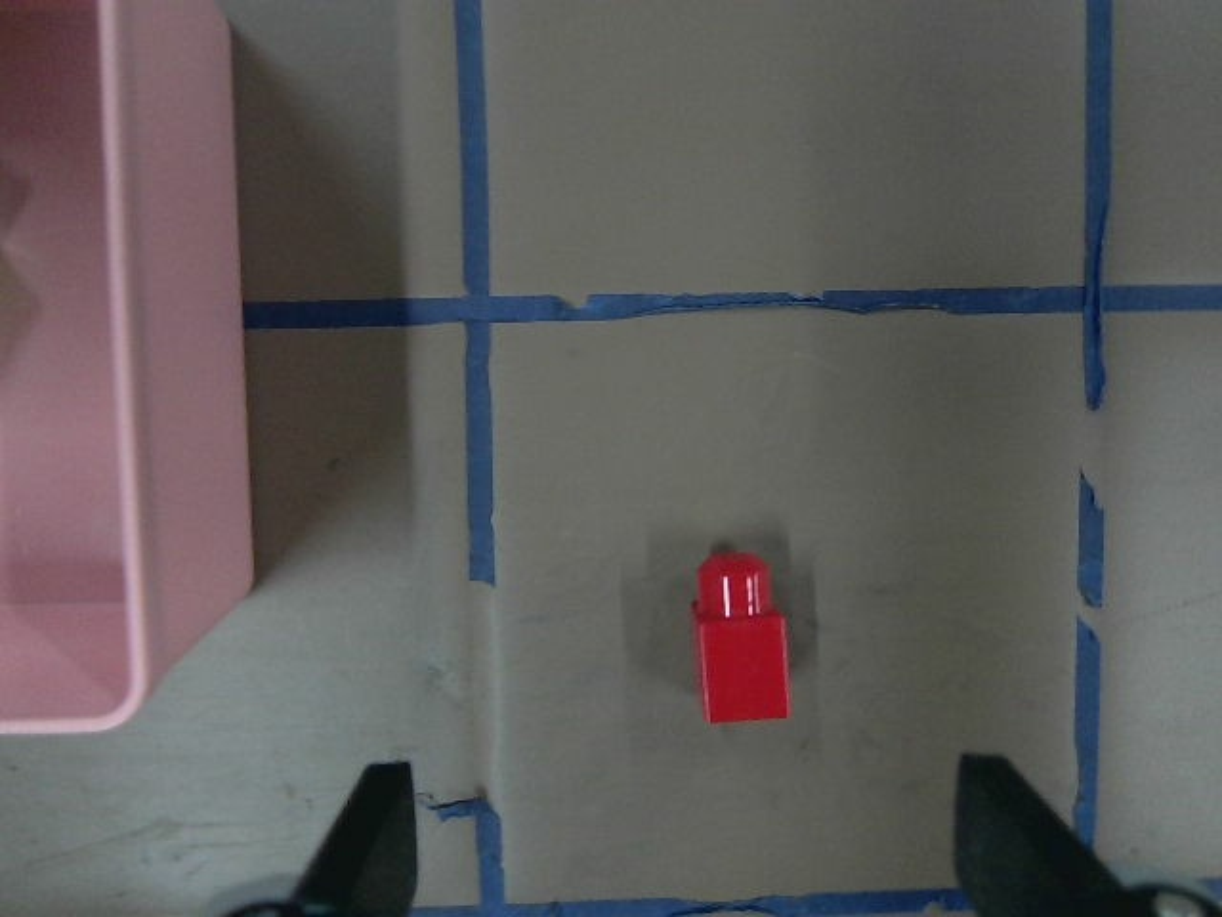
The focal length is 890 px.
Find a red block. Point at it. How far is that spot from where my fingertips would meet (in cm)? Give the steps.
Where the fingertips would meet: at (680, 778), depth ≈ 16.0 cm
Red block: at (739, 629), depth ≈ 31.5 cm
Ahead = object depth - fingertip depth = 31.5 - 16.0 = 15.5 cm
Right of the fingertips ≈ 3.3 cm
Down from the fingertips ≈ 0.3 cm
Straight-line distance = √(ahead² + right² + down²) = √(15.5² + 3.3² + 0.3²) = 15.9 cm
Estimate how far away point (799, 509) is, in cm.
34.4
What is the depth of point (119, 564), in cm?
33.8
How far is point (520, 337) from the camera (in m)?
0.335
